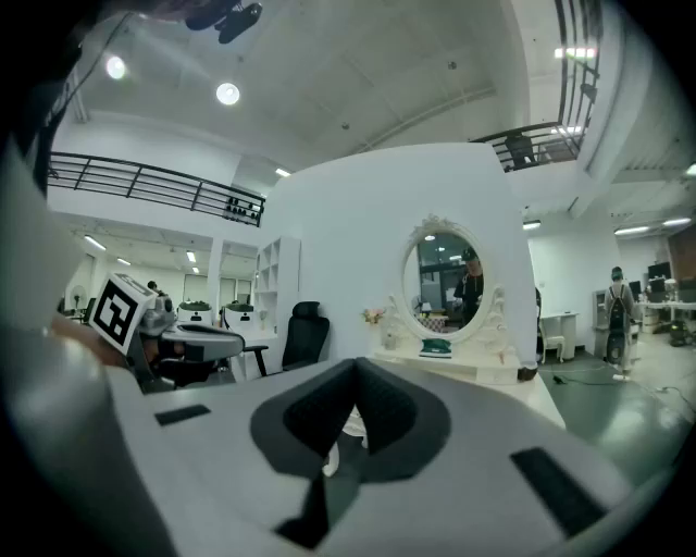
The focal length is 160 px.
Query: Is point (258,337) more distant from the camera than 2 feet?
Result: Yes
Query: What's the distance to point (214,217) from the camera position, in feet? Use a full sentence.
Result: The distance from the camera to point (214,217) is 9.8 feet.
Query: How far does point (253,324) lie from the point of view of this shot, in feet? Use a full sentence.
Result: The range from the camera to point (253,324) is 7.3 feet.
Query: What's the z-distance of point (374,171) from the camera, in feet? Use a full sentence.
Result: Point (374,171) lies at roughly 4.2 feet from the camera.
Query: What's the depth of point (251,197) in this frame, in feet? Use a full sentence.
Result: From where the picture was taken, point (251,197) is about 13.1 feet away.
